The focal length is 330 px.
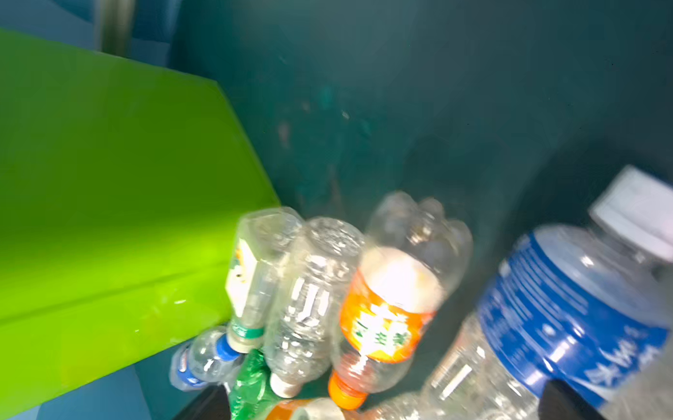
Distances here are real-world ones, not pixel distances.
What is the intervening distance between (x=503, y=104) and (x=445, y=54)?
0.165 feet

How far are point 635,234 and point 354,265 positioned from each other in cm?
15.7

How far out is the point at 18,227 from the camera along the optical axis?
21.8cm

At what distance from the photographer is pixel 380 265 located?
7.22 inches

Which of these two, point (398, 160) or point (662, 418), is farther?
point (398, 160)

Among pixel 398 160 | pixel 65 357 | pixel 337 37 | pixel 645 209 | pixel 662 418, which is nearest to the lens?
pixel 645 209

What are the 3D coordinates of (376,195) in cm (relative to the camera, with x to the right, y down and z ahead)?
(3.2, -1.1, 25.4)

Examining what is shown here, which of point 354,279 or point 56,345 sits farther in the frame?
point 56,345

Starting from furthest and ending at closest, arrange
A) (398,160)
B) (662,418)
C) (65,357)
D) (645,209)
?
(65,357)
(398,160)
(662,418)
(645,209)

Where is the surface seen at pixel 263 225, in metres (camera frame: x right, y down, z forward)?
(-0.061, 0.013, 0.291)

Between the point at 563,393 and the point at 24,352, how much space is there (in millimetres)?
335

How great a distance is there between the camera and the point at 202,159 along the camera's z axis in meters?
0.328

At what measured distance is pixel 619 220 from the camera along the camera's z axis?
114mm

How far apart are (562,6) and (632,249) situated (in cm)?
11.7

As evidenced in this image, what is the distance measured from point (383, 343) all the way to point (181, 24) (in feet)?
1.610

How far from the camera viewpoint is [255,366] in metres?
0.328

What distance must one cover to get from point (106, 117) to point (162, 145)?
44 mm

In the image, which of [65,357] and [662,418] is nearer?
[662,418]

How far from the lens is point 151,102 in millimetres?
340

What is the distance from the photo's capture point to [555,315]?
0.379 feet

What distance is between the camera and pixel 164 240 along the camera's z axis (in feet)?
0.887

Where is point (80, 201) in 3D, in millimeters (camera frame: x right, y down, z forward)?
(-173, -5, 245)

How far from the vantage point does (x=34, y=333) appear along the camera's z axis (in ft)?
0.806
